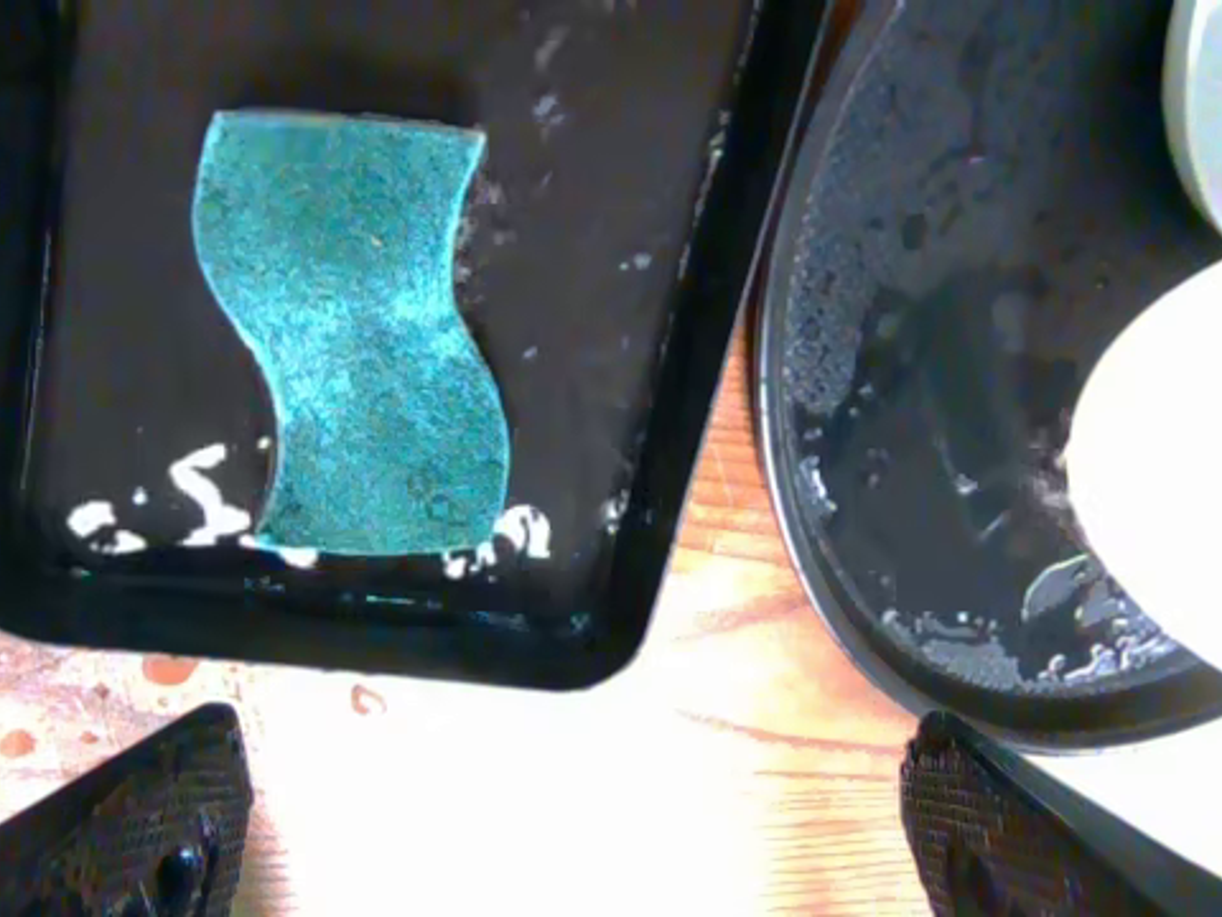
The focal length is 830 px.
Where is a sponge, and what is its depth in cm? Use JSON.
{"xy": [355, 332], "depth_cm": 23.5}
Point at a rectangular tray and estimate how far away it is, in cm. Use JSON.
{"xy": [11, 510], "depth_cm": 22.4}
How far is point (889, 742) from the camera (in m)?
0.350
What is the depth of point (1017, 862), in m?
0.072
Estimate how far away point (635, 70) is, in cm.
23.9
